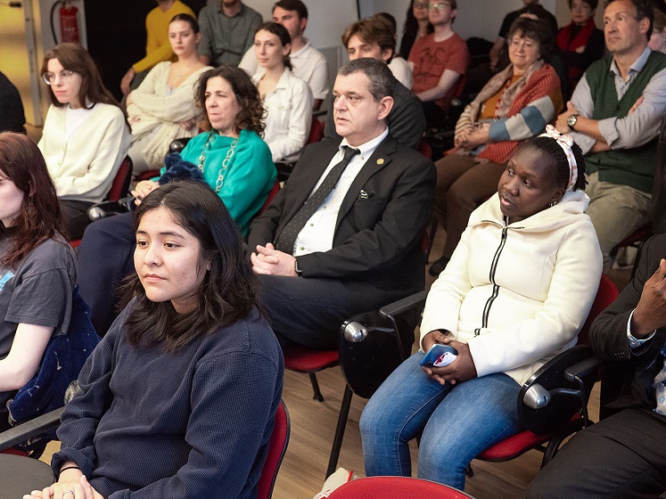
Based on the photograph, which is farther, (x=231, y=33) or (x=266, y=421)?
(x=231, y=33)

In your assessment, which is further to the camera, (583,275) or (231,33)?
(231,33)

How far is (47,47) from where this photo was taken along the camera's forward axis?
6755 mm

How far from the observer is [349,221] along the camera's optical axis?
9.47 feet

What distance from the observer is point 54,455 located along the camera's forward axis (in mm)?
1782

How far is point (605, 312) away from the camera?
2188 mm

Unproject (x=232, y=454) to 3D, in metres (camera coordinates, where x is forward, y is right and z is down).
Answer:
(1.62, -0.19, 0.39)

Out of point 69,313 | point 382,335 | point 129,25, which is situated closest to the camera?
point 69,313

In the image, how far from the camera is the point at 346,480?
5.83 feet

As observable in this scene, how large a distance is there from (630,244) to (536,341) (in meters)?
1.58

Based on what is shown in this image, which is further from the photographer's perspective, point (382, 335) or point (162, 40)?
point (162, 40)

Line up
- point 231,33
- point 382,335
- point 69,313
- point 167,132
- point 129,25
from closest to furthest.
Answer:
point 69,313 → point 382,335 → point 167,132 → point 231,33 → point 129,25

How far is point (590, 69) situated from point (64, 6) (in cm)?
467

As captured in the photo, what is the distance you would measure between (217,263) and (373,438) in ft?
2.51

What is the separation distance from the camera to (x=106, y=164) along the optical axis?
3.73 metres

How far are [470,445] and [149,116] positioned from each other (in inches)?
125

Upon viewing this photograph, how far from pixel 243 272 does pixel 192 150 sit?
1688 millimetres

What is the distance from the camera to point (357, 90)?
9.38ft

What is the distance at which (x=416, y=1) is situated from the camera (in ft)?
20.4

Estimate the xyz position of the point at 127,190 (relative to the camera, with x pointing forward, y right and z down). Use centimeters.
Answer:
(389, -93, -27)

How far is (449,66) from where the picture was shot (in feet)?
18.3

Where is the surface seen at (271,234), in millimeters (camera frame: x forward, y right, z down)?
(3072, -220, -53)

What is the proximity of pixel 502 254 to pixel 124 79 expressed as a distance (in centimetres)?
414
